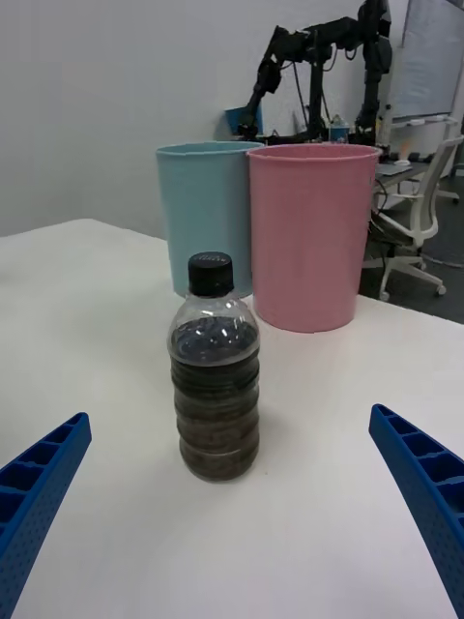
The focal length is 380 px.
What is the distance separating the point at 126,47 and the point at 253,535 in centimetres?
184.4

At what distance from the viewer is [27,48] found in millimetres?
1305

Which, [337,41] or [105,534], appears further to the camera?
[337,41]

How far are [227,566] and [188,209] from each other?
0.424 m

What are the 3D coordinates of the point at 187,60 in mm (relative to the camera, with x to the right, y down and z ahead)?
(-193, -1192, 1775)

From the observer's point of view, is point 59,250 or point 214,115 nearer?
point 59,250

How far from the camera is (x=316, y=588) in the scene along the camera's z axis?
240 mm

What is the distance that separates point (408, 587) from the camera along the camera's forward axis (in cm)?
23.9

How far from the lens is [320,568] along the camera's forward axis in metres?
0.251

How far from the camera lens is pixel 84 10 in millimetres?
1399

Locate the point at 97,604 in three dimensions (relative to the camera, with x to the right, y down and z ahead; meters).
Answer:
(-0.083, 0.185, 0.237)

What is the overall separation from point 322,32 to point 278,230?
2.323ft

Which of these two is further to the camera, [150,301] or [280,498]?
[150,301]

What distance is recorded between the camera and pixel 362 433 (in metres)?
0.353

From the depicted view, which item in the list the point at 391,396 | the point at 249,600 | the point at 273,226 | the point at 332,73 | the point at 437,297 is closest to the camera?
the point at 249,600

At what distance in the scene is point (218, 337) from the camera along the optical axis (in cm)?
25.7

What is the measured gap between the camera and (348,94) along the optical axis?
2892 mm

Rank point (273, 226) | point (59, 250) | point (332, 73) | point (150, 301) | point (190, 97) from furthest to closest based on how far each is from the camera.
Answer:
point (332, 73), point (190, 97), point (59, 250), point (150, 301), point (273, 226)

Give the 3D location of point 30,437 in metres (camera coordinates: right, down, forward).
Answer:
(-0.190, 0.121, 0.363)

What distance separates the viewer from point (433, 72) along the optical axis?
11.352 ft

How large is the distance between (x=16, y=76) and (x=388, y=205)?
220.1 cm

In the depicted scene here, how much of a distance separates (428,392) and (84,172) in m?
1.586

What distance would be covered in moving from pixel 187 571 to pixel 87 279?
55.5 cm
